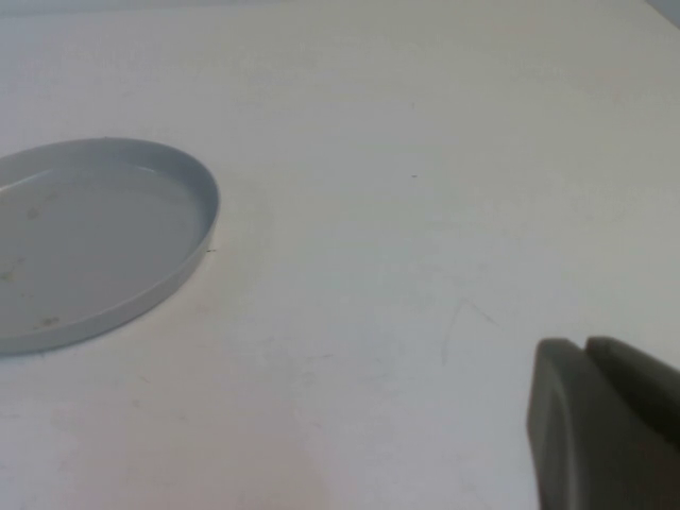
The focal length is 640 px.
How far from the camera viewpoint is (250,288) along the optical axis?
354 millimetres

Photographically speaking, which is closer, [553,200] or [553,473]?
[553,473]

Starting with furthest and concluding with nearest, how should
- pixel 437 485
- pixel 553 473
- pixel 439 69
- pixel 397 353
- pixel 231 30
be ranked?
pixel 231 30, pixel 439 69, pixel 397 353, pixel 437 485, pixel 553 473

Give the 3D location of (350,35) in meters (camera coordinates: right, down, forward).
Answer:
(0.012, -0.225, 0.625)

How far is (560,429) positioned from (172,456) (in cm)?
20.9

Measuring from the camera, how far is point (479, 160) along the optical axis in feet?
1.466

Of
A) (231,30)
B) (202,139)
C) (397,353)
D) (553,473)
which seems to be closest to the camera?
(553,473)

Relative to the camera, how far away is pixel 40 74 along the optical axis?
573mm

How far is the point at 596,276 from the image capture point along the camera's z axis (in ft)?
1.159

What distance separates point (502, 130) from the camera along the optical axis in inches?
18.81

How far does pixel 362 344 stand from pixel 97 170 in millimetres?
237

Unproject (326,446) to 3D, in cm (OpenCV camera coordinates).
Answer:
(-0.5, 7.6, 27.6)

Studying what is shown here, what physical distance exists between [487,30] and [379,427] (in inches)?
18.56

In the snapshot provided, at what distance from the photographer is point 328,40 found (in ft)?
2.016

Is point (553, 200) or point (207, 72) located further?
point (207, 72)

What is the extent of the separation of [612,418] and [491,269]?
0.915ft

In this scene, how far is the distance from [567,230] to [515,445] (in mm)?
160

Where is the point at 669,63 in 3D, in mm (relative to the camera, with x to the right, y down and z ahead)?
(285, -177, 557)

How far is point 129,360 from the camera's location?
12.47 inches

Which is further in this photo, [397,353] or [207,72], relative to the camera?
[207,72]

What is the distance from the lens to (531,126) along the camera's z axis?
47.9 centimetres

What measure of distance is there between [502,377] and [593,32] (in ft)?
1.462

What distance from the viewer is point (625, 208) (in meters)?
0.400
